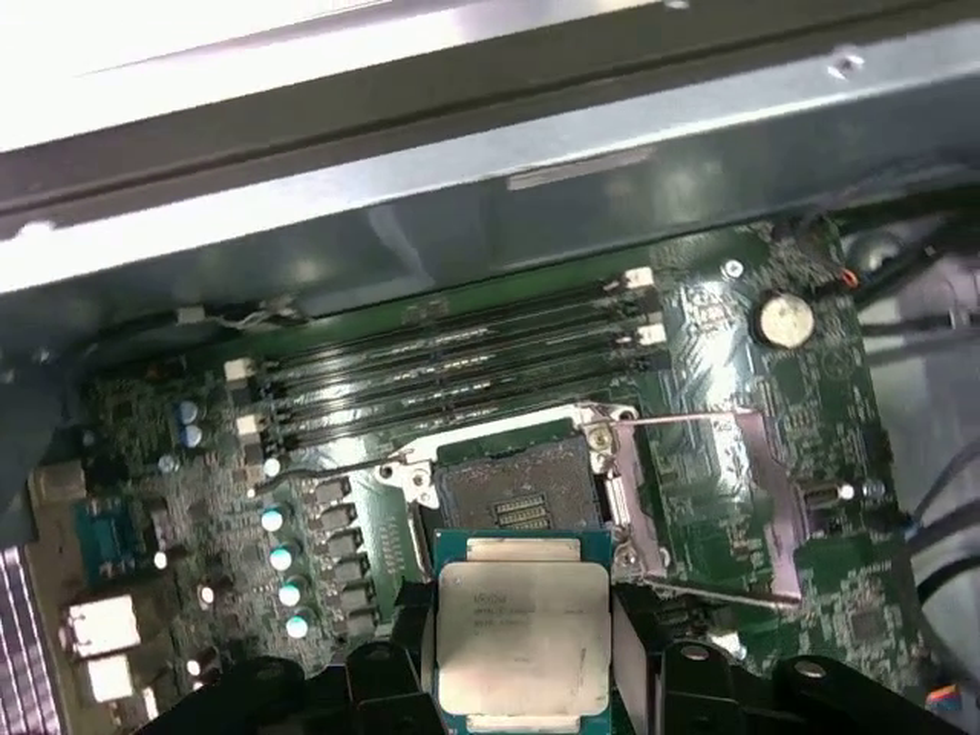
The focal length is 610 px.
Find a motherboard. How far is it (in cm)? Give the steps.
Location: (668, 394)
Edge pixels: (83, 591), (888, 450)
Span in pixels = √((888 − 83)² + (591 − 450)²) = 817 px
Actual span ≈ 30.5 cm
Distance = focal length × actual span ÷ span in pixels = 610 × 30.5 ÷ 817 = 22.8 cm
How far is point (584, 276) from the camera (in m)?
0.231
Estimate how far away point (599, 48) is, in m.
0.083
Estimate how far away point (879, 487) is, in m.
0.230
